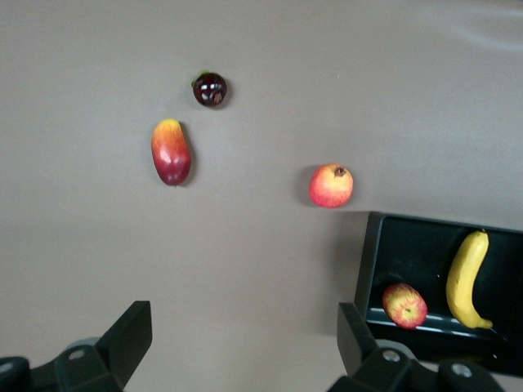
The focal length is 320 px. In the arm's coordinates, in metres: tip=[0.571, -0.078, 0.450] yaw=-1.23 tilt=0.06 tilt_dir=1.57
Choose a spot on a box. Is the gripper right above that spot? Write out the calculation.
Box: pixel (371, 261)
Where the gripper would land: (273, 215)
Error right in the picture ≈ 0.169 m
Error up in the picture ≈ -0.074 m
Picture right, in the arm's axes = (cos(yaw), sin(yaw)) = (cos(-1.23), sin(-1.23)) = (0.334, -0.942)
Picture up, in the arm's axes = (-sin(yaw), cos(yaw)) = (0.942, 0.334)
Move = error right × picture right + error up × picture up = 0.169 × (0.334, -0.942) + (-0.074) × (0.942, 0.334) = (-0.013, -0.184) m
Goal = tip + move = (0.571, -0.078) + (-0.013, -0.184) = (0.558, -0.262) m
Distance to move = √((-0.013)² + (-0.184)²) = 0.184 m
Lined up (within 0.02 m)? 0.184 ≥ 0.02, so no
